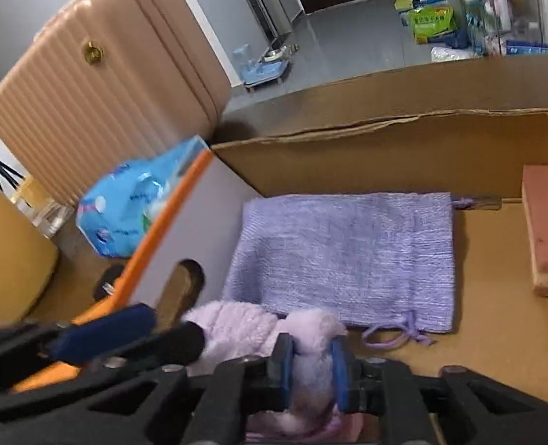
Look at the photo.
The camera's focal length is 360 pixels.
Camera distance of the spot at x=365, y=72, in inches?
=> 86.8 in.
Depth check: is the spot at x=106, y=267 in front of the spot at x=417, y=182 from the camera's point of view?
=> No.
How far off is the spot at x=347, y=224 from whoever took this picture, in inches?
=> 8.0 in.
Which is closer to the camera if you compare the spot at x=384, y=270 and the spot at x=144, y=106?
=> The spot at x=384, y=270.
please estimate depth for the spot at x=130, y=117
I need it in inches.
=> 14.0 in.
